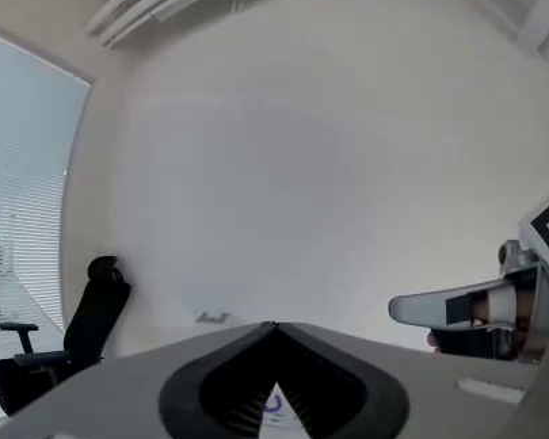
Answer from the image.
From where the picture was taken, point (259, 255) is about 30 inches away.
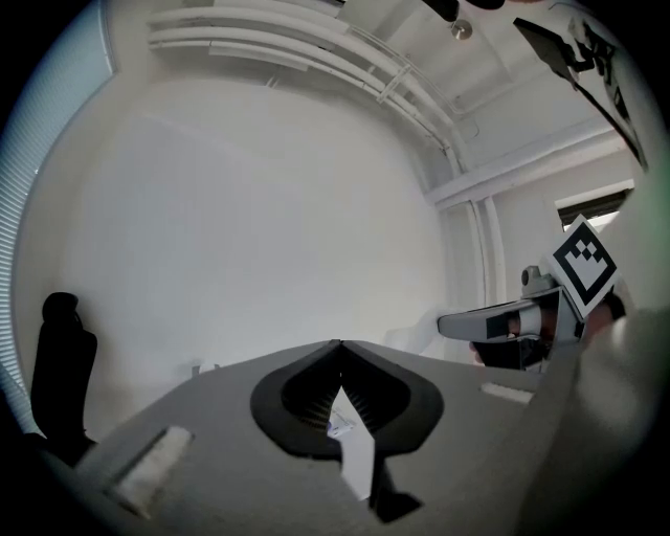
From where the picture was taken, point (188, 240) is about 20 inches away.
